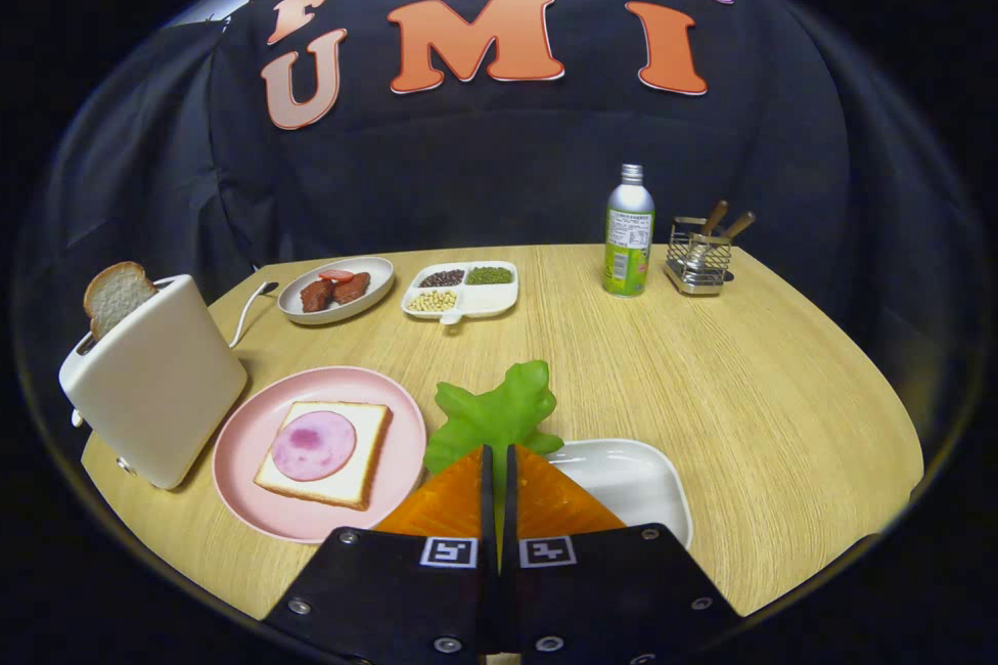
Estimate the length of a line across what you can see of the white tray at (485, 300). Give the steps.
Real size ≈ 17.4 cm
Edges: (402, 297), (517, 289)
Size in the image = √((517 - 402)² + (297 - 289)²) = 115 px
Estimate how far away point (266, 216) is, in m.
0.857
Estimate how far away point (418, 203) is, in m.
0.743
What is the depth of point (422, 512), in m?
0.085
